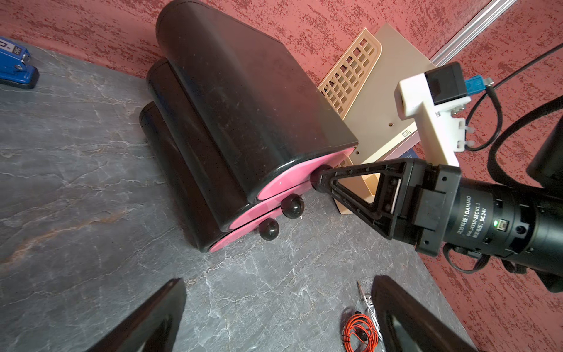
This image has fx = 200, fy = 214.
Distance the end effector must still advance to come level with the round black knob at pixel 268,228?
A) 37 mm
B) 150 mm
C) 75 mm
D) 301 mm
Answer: B)
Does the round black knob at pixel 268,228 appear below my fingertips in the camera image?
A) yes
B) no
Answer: B)
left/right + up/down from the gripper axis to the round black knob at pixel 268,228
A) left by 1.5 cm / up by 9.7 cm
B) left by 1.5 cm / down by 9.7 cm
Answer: B)
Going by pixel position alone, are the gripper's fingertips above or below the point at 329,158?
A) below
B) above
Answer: A)
